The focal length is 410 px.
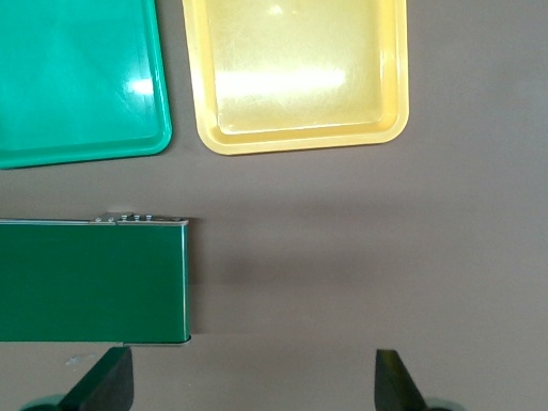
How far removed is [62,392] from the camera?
0.603 metres

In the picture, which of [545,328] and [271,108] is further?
[545,328]

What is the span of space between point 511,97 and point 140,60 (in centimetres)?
48.3

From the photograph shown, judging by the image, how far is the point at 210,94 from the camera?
0.520 meters

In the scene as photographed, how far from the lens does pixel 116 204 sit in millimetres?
555

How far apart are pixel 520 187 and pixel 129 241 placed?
0.519 m

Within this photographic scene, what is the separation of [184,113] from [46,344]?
382 millimetres

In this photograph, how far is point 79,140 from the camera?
0.540 meters

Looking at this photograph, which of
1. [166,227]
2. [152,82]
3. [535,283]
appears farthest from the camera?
[535,283]

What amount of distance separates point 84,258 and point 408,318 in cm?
44.1

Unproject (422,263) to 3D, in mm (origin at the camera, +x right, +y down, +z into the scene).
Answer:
(209, 81, 574)

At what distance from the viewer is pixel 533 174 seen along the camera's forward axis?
21.77 inches

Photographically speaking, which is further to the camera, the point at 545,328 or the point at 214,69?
the point at 545,328

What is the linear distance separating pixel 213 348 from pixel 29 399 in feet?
0.920

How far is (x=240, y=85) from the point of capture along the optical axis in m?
0.529

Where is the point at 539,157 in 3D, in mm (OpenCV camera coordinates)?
(362, -66, 549)

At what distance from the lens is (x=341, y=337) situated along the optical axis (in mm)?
593

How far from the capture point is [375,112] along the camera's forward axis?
0.536 meters

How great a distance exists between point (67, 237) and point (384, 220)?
0.401m

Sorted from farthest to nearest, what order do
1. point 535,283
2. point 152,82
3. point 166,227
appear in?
1. point 535,283
2. point 152,82
3. point 166,227

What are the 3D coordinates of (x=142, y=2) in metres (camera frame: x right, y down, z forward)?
(-0.160, -0.248, 0.508)

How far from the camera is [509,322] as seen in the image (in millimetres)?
591
